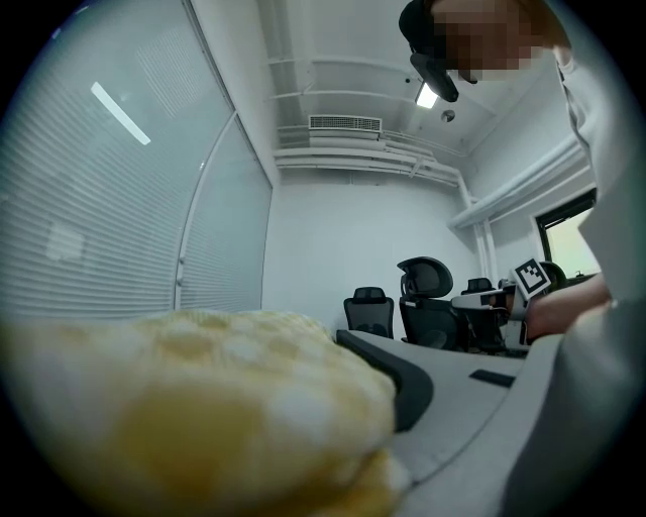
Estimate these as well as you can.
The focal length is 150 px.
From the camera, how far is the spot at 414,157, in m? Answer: 1.78 metres
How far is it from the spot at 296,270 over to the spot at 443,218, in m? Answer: 2.50 metres
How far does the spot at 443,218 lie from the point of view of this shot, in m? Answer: 2.15 metres
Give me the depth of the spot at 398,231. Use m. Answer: 2.08 metres
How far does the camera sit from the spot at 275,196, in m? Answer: 2.00 metres
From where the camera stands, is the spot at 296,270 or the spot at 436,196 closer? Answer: the spot at 296,270
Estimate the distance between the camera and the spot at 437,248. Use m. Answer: 2.03 metres
